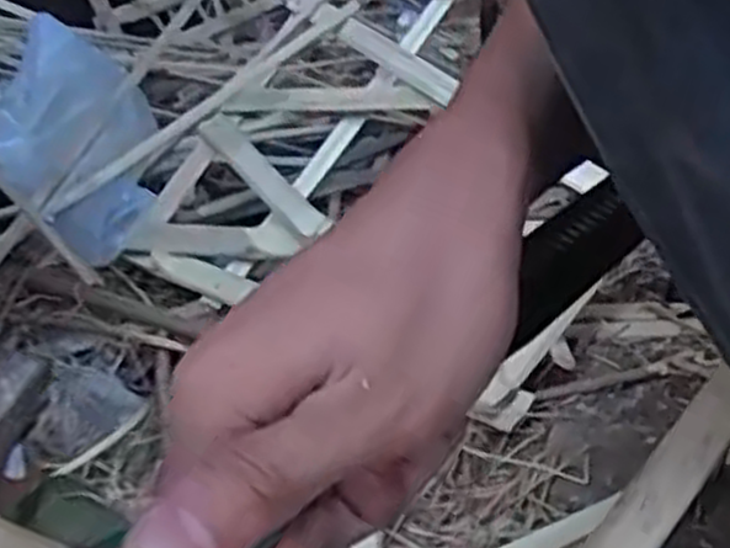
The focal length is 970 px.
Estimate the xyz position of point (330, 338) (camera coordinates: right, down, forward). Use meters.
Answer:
(-0.007, 0.015, 0.226)

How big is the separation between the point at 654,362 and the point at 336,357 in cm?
46.4

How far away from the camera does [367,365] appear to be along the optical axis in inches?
8.90

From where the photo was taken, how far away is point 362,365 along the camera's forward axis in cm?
22.6

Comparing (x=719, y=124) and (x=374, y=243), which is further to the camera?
(x=374, y=243)

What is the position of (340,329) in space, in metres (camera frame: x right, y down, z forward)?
(-0.005, 0.013, 0.227)

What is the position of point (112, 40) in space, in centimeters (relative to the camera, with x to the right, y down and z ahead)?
(-32.2, -30.6, 135.2)

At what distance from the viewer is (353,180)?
104.5 cm

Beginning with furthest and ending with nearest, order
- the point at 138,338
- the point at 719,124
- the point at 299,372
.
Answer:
the point at 138,338 → the point at 299,372 → the point at 719,124

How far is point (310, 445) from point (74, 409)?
22.66 inches

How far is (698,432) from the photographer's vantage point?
337mm

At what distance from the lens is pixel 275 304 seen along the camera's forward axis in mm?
239

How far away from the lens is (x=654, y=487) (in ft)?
1.08

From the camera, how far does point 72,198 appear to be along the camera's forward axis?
0.85m

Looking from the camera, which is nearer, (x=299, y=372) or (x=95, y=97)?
(x=299, y=372)

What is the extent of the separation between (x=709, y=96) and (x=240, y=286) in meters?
0.69

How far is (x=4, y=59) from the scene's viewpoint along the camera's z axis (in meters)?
1.14

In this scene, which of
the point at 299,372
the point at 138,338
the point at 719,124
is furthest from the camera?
the point at 138,338

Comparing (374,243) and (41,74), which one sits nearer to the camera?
(374,243)

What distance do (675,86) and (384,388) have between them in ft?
0.31

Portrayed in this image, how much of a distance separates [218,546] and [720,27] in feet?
0.50

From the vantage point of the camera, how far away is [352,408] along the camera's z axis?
0.738ft

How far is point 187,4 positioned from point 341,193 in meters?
0.61
